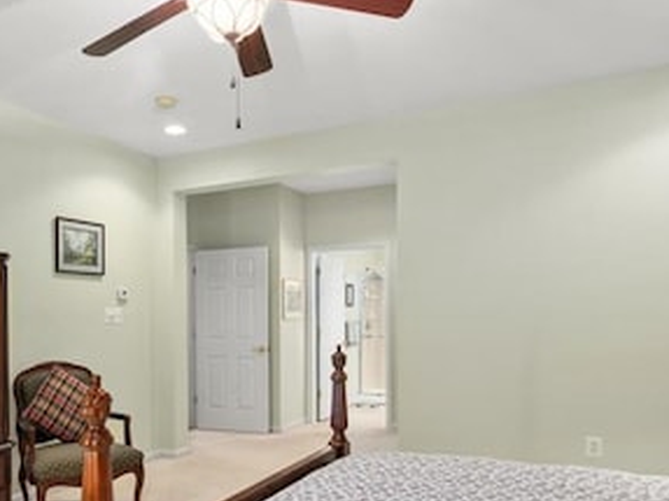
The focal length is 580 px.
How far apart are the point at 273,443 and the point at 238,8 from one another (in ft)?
15.1

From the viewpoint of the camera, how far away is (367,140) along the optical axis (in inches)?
181

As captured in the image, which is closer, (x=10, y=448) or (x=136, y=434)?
(x=10, y=448)

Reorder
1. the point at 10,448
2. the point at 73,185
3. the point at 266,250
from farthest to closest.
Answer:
1. the point at 266,250
2. the point at 73,185
3. the point at 10,448

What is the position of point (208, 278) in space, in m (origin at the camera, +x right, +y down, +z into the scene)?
(-1.46, 0.33, 6.42)

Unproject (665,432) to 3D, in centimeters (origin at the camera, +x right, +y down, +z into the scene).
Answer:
(190, 110, 376)

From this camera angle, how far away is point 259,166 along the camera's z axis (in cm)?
488

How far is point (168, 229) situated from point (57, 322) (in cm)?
146

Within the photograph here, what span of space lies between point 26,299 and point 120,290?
0.95 metres

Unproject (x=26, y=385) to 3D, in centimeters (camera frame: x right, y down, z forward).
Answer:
(-202, 88, 346)

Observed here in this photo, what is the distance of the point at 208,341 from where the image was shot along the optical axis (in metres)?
6.34

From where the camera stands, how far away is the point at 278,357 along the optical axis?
20.3 feet

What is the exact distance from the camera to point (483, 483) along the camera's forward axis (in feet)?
6.67

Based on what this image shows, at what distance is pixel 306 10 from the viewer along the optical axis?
2.91 m

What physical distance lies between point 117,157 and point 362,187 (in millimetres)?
2868

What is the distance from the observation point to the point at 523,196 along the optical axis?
417 cm

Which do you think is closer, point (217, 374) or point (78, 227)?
point (78, 227)

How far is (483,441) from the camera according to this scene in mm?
4085

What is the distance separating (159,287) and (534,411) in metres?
3.13

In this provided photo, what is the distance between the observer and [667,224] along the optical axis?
12.7ft

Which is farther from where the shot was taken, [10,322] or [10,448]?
[10,322]

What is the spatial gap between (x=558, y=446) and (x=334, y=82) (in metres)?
2.70

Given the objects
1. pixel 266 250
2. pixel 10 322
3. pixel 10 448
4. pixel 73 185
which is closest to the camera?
pixel 10 448
